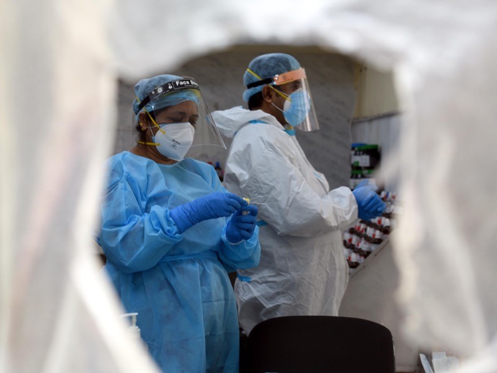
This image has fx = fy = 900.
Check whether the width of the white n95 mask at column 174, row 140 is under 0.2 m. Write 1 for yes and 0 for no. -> 1
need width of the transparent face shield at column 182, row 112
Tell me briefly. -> 0.28 m or so.
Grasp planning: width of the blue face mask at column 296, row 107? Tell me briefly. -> It measures about 0.13 m.
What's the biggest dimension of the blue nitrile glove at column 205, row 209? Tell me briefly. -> 0.21 m, roughly.
